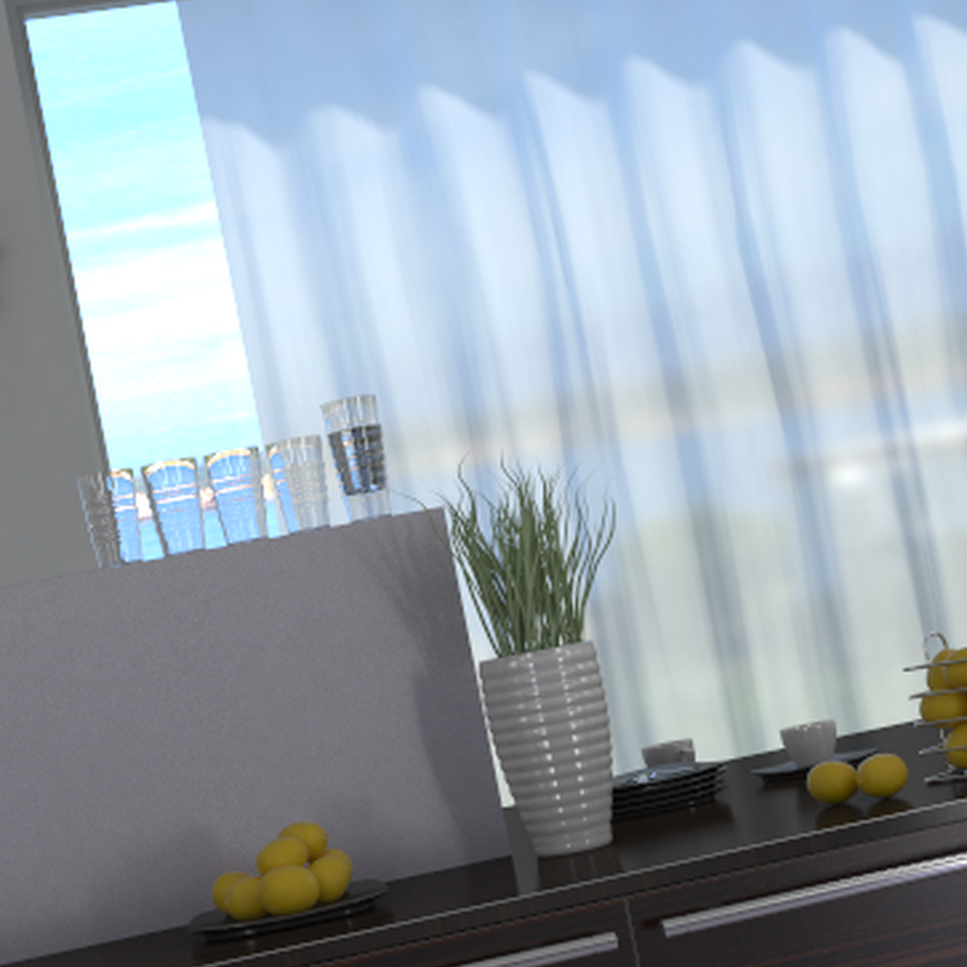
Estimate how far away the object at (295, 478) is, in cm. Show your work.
Endpoints: (293, 437), (309, 529)
Real span ≈ 11.8 cm
Span in pixels = √((309 − 293)² + (529 − 437)²) = 93 px
Focal length ≈ 2360 px
Depth = focal length × real span ÷ span in pixels = 2360 × 11.8 ÷ 93 = 299.4 cm
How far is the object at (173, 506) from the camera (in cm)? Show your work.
Endpoints: (168, 459), (187, 552)
Real span ≈ 11.8 cm
Span in pixels = √((187 − 168)² + (552 − 459)²) = 95 px
Depth = focal length × real span ÷ span in pixels = 2360 × 11.8 ÷ 95 = 293.1 cm
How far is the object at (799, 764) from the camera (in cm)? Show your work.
Endpoints: (746, 768), (866, 734)
Real span ≈ 17.3 cm
Span in pixels = √((866 − 746)² + (768 − 734)²) = 125 px
Depth = focal length × real span ÷ span in pixels = 2360 × 17.3 ÷ 125 = 326.6 cm
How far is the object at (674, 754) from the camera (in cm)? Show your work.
Endpoints: (642, 758), (696, 751)
Real span ≈ 8.1 cm
Span in pixels = √((696 − 642)² + (758 − 751)²) = 54 px
Depth = focal length × real span ÷ span in pixels = 2360 × 8.1 ÷ 54 = 354.0 cm
